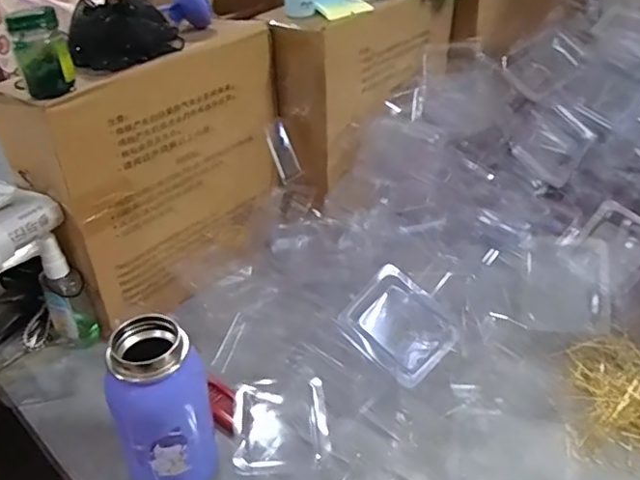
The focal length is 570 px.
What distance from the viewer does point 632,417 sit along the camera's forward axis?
0.495 m

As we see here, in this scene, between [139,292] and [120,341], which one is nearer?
[120,341]

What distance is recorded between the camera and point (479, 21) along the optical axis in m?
0.795

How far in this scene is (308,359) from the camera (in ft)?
1.752

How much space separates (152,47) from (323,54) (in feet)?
0.620

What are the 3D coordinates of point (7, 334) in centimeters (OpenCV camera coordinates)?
(-35.6, 10.8, 61.0)

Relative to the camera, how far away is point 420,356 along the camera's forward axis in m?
0.537

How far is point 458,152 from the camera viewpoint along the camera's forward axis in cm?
67.4

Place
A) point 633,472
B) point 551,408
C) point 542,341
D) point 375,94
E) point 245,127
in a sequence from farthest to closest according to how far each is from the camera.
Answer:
point 375,94 → point 245,127 → point 542,341 → point 551,408 → point 633,472

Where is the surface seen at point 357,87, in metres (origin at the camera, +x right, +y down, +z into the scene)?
(0.043, -0.181, 0.688)

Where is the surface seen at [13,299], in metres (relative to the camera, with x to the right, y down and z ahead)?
(-0.384, 0.075, 0.671)

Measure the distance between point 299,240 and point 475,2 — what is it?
15.63 inches

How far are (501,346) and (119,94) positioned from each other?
437 mm

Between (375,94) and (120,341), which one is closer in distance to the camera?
(120,341)

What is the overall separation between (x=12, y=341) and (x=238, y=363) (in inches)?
10.68

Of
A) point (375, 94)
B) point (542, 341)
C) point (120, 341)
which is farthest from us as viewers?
point (375, 94)

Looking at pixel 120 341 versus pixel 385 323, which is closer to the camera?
pixel 120 341

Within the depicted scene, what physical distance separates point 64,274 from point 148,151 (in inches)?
5.99

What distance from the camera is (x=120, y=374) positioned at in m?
0.386

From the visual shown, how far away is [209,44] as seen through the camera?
575 millimetres

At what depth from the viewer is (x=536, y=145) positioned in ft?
2.384

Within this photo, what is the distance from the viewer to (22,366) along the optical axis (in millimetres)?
573

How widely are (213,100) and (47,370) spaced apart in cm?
33.5
